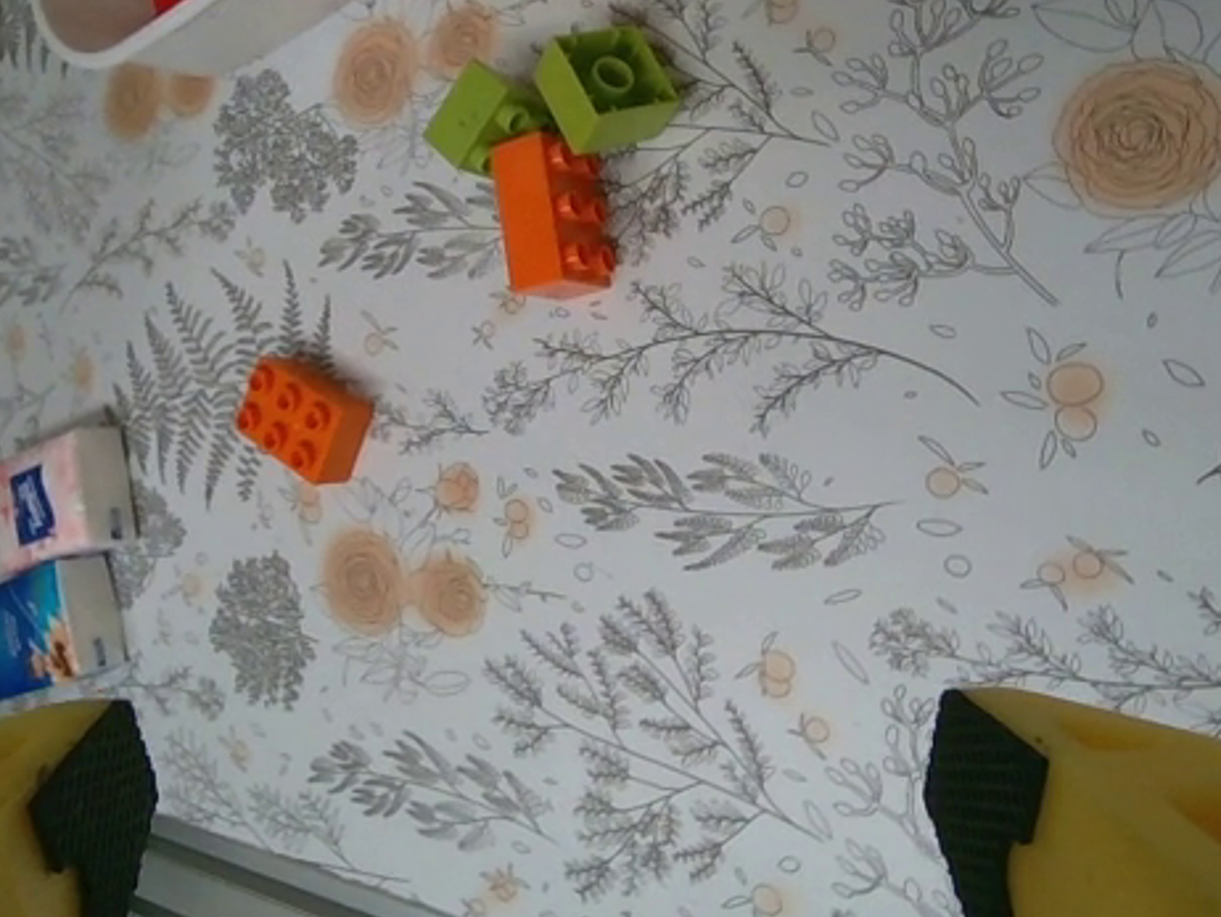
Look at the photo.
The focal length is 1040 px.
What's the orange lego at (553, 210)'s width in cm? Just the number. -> 3.5
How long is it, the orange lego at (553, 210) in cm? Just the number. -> 5.1
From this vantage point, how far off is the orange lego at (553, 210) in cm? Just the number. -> 31.7
